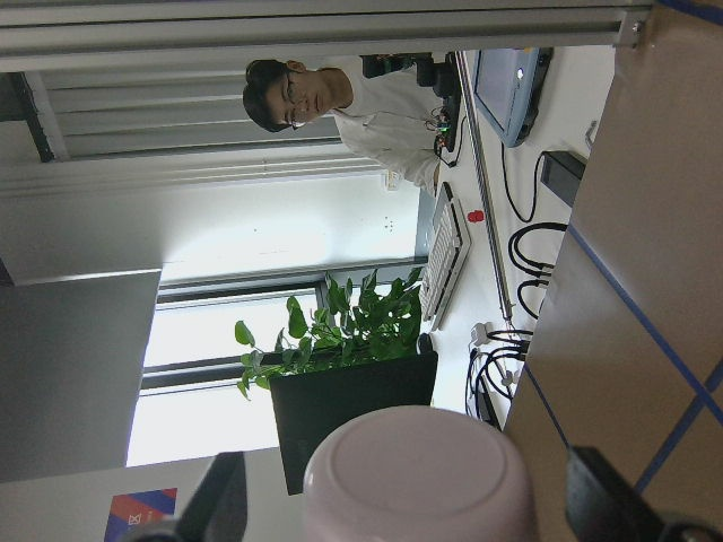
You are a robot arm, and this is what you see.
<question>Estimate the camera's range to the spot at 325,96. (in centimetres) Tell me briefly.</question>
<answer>148.2 cm, roughly.</answer>
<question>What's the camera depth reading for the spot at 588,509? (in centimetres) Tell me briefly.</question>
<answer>It's 13.1 cm away.</answer>
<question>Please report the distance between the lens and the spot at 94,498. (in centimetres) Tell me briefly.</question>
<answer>That's 250.7 cm.</answer>
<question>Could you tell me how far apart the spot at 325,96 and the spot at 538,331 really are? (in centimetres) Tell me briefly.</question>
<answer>Approximately 102.8 cm.</answer>
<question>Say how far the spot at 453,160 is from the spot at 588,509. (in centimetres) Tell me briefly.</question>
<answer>It comes to 112.1 cm.</answer>
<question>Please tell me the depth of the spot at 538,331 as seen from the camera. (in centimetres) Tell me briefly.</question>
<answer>That's 69.8 cm.</answer>
